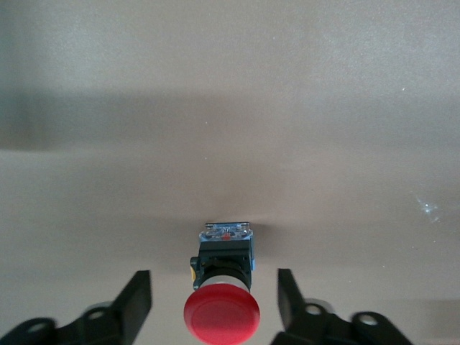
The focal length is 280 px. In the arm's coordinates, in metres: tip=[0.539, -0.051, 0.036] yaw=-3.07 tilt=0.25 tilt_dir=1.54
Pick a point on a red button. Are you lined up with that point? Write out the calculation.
Red button: pixel (222, 315)
Going straight down, the gripper lands at: (214, 280)
Gap right in the picture ≈ 0.006 m
Gap up in the picture ≈ 0.001 m
Picture right, in the arm's axes = (cos(yaw), sin(yaw)) = (cos(-3.07), sin(-3.07)) = (-0.997, -0.072)
Picture up, in the arm's axes = (-sin(yaw), cos(yaw)) = (0.072, -0.997)
Move = gap right * picture right + gap up * picture up = 0.006 * (-0.997, -0.072) + 0.001 * (0.072, -0.997) = (-0.006, -0.001) m
Target = tip + move = (0.539, -0.051) + (-0.006, -0.001) = (0.533, -0.052) m
Length of the move = sqrt((-0.006)^2 + (-0.001)^2) = 0.006 m
Lined up (within 0.02 m)? 0.006 < 0.02, so yes
